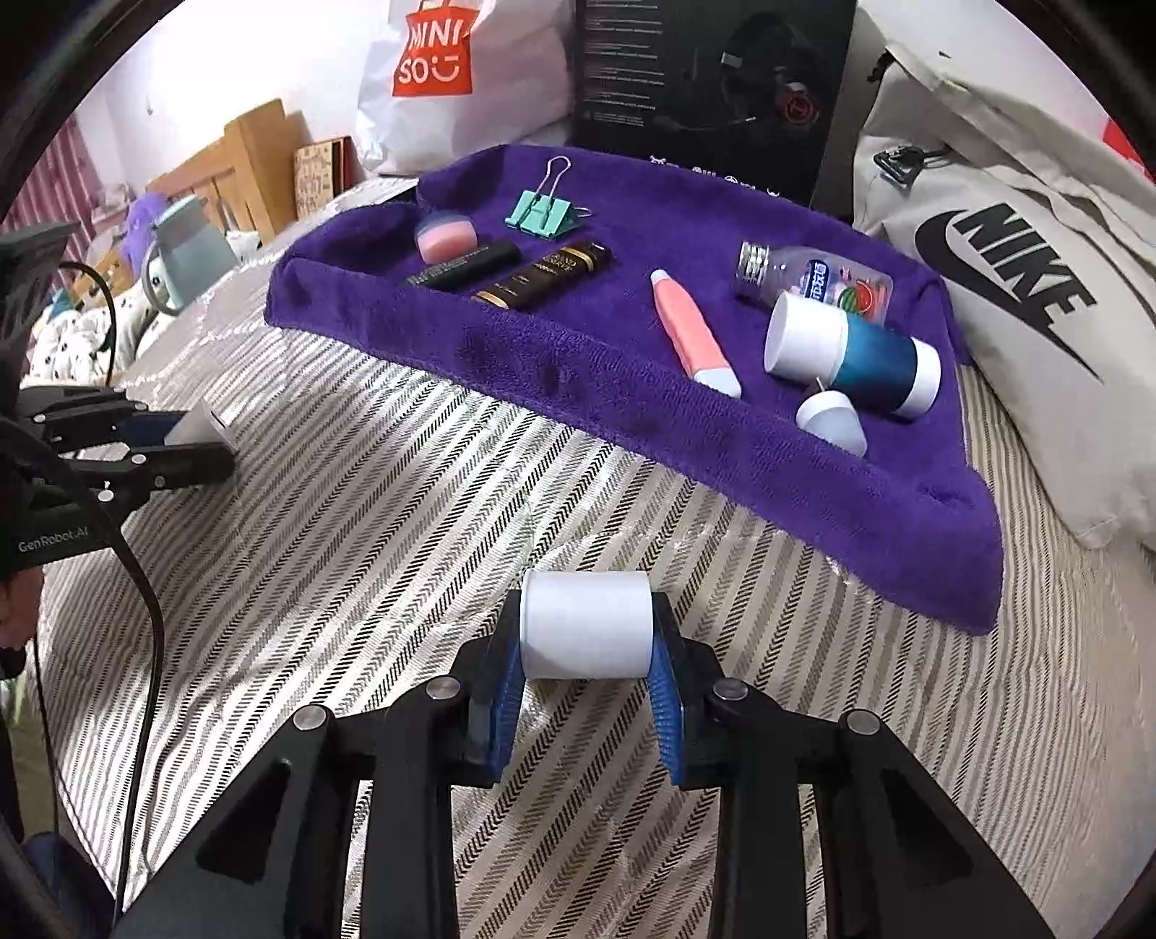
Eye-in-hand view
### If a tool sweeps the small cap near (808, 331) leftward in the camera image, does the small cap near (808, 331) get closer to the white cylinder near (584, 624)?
Yes.

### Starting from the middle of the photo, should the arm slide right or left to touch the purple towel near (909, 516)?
Right.

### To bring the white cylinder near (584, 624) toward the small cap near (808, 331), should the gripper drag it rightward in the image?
Yes.

